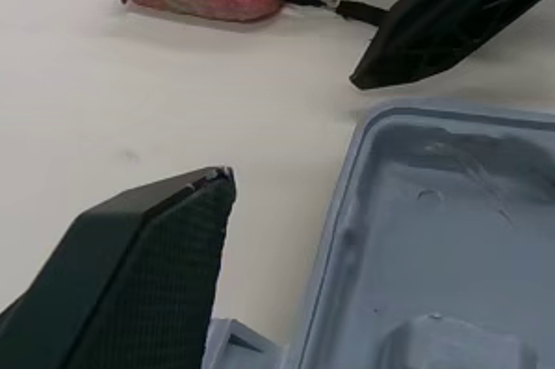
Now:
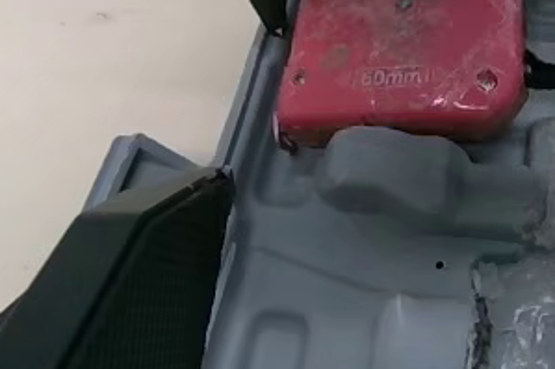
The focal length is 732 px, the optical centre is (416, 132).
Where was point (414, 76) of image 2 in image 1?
moved
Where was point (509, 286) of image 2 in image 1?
out of view
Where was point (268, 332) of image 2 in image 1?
out of view
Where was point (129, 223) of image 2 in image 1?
on the gripper
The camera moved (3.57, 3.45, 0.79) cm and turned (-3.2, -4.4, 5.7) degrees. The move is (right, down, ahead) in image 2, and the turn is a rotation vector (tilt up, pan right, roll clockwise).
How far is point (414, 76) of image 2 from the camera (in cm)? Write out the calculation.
In image 1: it moved, so can't triangulate
Estimated depth ≈ 16.8 cm
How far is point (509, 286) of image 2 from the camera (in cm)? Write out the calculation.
In image 1: out of view, so can't triangulate
Estimated depth ≈ 15.6 cm
